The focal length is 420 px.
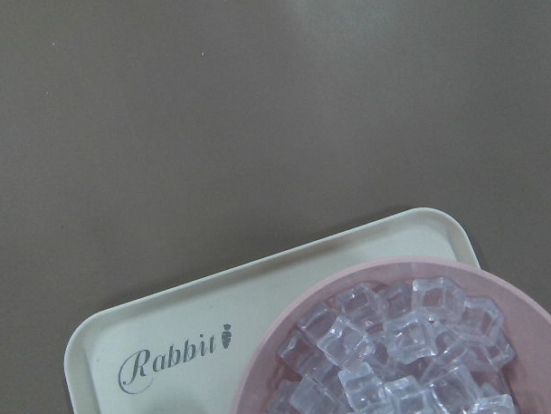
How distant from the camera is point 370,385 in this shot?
0.246m

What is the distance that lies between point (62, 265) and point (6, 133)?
118 millimetres

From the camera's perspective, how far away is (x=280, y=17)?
363 mm

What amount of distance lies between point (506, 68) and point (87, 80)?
0.354 meters

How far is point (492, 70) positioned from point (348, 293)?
0.242m

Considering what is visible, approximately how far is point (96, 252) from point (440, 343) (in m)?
0.249

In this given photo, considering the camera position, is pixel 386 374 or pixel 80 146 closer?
pixel 386 374

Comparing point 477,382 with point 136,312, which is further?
point 136,312

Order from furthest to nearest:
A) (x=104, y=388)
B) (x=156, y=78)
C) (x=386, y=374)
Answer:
1. (x=156, y=78)
2. (x=104, y=388)
3. (x=386, y=374)

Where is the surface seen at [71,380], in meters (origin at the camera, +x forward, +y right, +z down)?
(0.295, -0.144, 0.122)

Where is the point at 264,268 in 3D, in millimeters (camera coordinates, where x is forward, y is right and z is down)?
(321, -8, 47)

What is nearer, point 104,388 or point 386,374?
point 386,374

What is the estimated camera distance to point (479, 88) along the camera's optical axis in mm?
359

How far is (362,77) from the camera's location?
35.6 centimetres

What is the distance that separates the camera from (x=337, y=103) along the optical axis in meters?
0.351

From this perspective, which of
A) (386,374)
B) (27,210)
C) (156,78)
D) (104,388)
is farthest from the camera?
(156,78)

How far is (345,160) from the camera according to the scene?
342mm

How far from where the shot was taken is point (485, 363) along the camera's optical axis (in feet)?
0.838

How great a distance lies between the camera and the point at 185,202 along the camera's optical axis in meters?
0.330

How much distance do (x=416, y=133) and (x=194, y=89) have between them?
0.187 metres

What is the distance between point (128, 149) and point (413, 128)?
23.3cm

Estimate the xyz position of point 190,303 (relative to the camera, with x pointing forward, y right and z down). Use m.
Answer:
(0.315, -0.064, 0.072)

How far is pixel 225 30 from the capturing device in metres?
0.359
